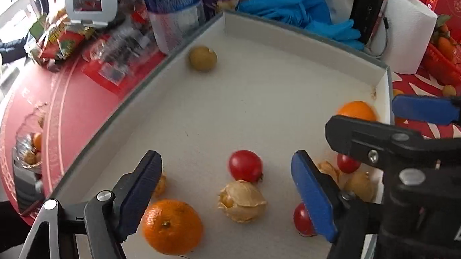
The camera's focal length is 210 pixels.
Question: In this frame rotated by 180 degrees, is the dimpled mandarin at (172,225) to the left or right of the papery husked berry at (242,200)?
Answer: right

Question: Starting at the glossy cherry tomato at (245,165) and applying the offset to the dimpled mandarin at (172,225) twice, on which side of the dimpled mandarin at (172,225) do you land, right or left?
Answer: left

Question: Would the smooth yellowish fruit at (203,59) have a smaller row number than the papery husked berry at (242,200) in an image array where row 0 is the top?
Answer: yes

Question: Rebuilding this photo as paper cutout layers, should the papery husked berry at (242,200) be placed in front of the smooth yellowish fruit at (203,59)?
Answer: yes

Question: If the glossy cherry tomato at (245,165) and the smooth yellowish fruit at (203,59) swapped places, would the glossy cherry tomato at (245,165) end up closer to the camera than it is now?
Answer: no

